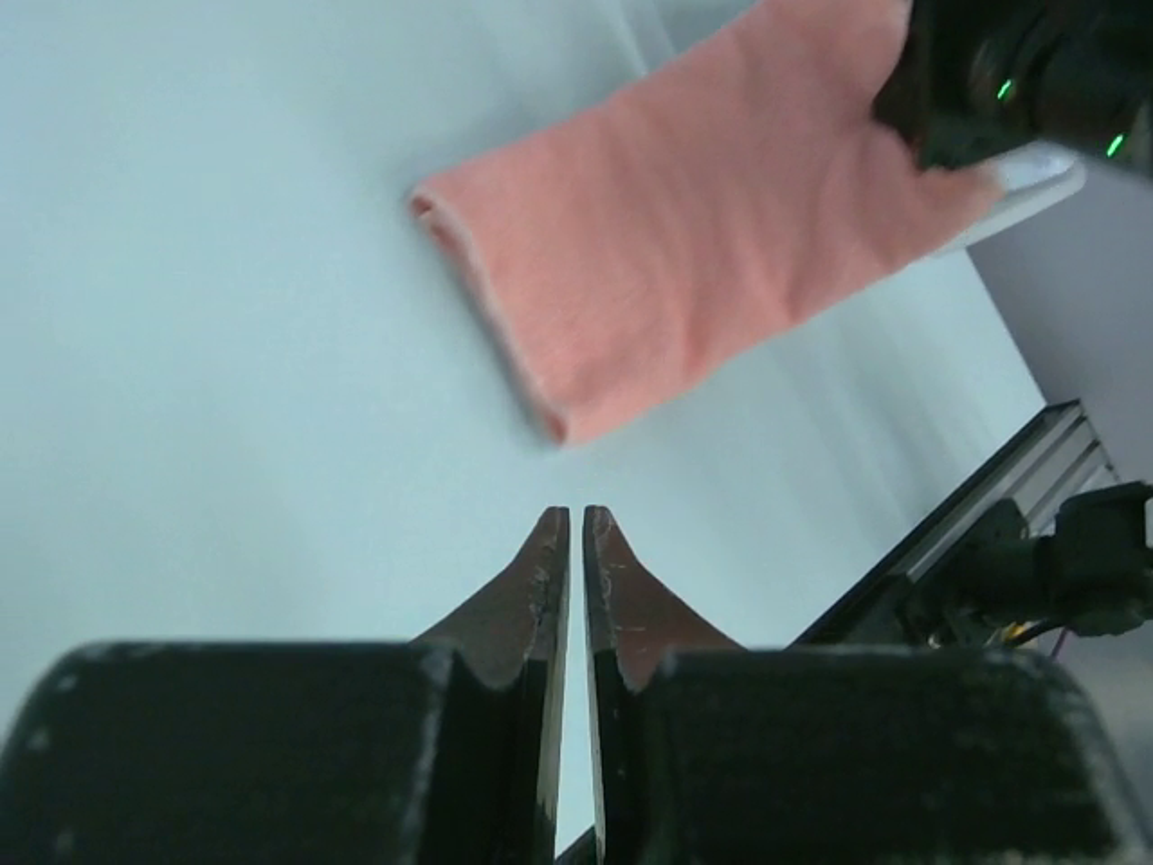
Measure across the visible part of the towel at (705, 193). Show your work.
True size ≈ 18.8 cm
Endpoints: (645, 79), (779, 332)
Size in the image = √((779 − 645)² + (332 − 79)²) = 286 px
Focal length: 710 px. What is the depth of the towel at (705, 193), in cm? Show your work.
Distance from the camera = focal length × true size / size in the image = 710 × 18.8 / 286 = 46.7 cm
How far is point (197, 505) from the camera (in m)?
0.306
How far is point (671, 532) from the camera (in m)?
0.430
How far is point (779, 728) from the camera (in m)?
0.032
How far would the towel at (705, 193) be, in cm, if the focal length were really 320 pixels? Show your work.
Distance from the camera = focal length × true size / size in the image = 320 × 18.8 / 286 = 21.0 cm
